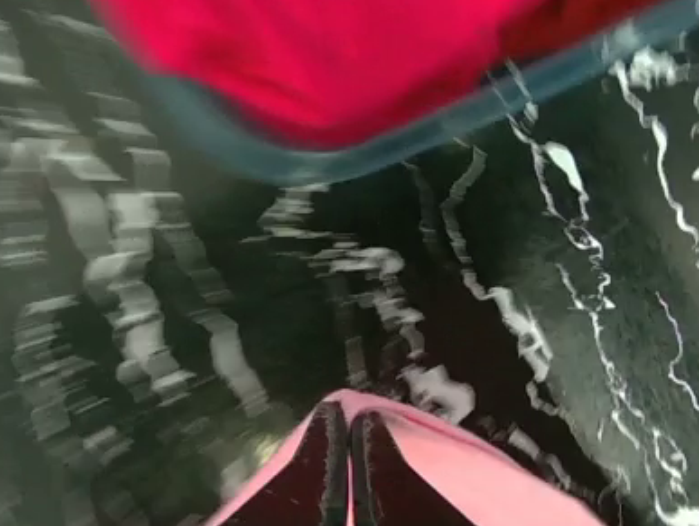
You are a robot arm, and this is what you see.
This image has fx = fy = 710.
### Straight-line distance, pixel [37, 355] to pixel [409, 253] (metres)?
0.216

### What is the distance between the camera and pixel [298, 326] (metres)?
0.368

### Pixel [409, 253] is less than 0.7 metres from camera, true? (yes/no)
yes

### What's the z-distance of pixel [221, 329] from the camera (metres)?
0.375

